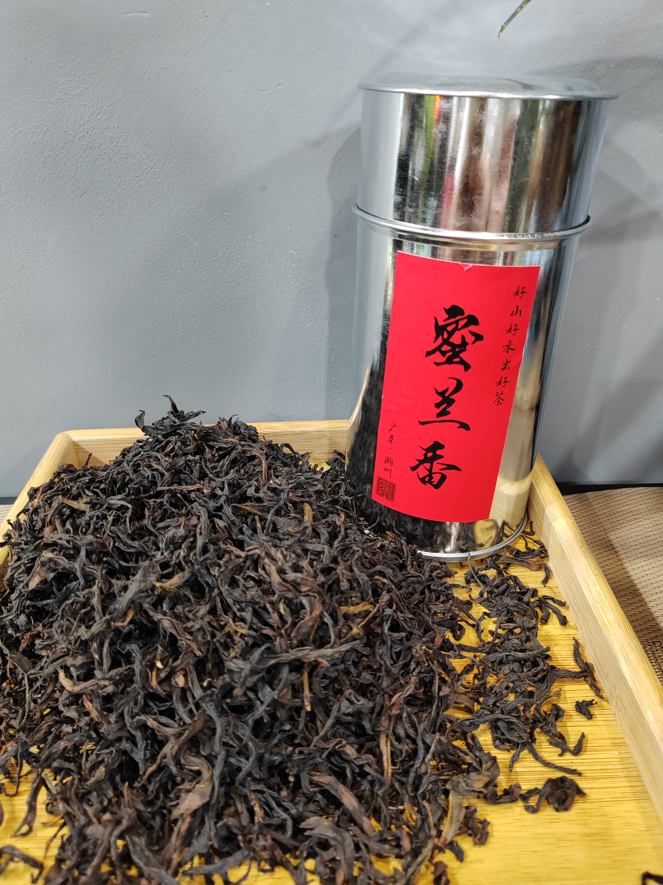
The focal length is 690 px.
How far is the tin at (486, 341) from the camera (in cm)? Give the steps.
Edge pixels: (483, 76), (446, 562)
Physical size: about 23.0 cm
Size in pixels = sqrt((483 - 446)^2 + (562 - 76)^2) = 487 px
Depth = focal length * physical size / size in pixels = 690 * 23.0 / 487 = 32.6 cm
